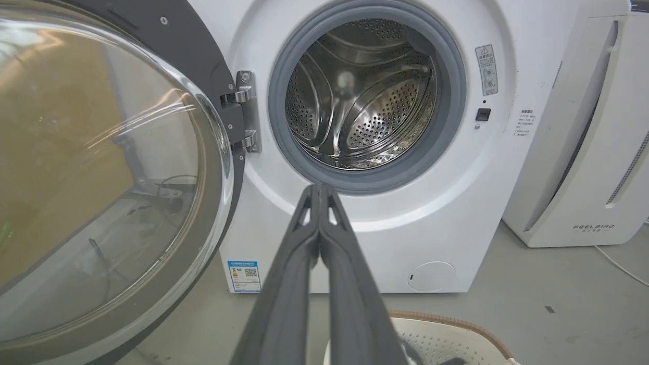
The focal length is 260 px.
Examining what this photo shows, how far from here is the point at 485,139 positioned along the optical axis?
0.459 m

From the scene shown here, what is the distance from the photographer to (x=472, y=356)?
441mm

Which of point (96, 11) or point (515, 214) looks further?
point (515, 214)

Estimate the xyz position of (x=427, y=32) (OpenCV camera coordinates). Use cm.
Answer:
(15.7, -22.9, 37.4)

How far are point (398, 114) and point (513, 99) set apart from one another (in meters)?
0.415

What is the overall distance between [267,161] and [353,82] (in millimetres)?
445

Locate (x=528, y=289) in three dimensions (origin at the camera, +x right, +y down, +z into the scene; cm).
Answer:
(56.7, 29.8, 68.6)

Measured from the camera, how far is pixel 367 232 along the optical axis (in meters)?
0.541

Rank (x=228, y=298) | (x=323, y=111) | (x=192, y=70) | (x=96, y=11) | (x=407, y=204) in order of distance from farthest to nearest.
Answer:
(x=323, y=111) > (x=228, y=298) > (x=407, y=204) > (x=192, y=70) > (x=96, y=11)

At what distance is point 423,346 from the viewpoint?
1.557ft

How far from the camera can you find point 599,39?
21.26 inches

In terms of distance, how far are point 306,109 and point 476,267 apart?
0.642 m

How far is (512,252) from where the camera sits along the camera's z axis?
31.91 inches

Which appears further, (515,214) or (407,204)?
(515,214)

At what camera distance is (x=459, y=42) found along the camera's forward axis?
1.258 ft

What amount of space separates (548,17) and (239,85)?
1.584ft

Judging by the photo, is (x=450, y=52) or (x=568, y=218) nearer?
(x=450, y=52)

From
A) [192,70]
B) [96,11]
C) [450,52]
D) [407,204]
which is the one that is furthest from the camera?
[407,204]

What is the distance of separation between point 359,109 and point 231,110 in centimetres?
51.5

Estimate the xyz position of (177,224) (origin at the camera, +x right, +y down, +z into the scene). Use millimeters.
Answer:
(-196, 56, 336)

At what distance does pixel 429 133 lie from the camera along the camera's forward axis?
47.9 centimetres

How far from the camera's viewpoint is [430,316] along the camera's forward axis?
1.499ft

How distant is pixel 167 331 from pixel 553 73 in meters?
0.922
